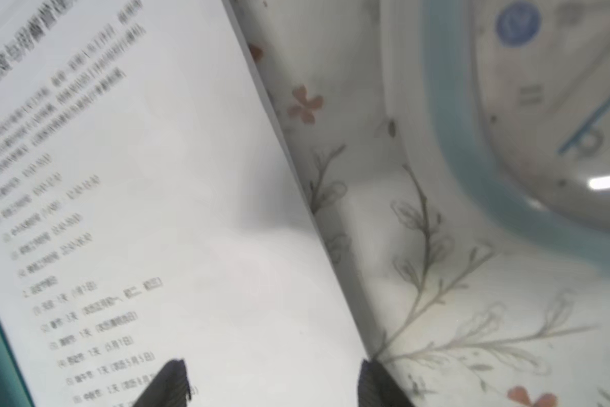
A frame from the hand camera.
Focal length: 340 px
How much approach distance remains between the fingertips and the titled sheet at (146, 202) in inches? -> 2.5
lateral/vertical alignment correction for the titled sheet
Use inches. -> left 2.0 and up 0.6
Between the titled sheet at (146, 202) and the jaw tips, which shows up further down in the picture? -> the jaw tips
